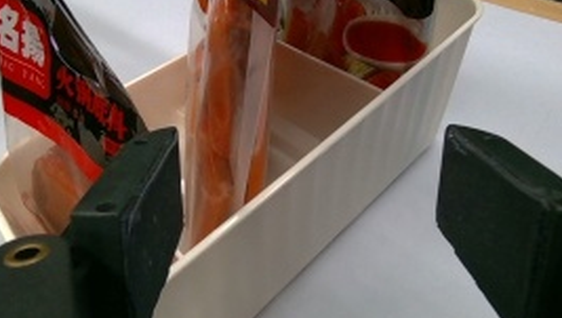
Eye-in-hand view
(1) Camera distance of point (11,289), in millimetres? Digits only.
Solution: 58
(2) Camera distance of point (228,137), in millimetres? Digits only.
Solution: 146
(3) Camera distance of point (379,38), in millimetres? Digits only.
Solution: 217
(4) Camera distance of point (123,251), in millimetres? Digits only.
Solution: 67
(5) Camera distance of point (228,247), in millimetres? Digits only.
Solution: 147
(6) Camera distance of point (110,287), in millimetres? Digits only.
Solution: 69
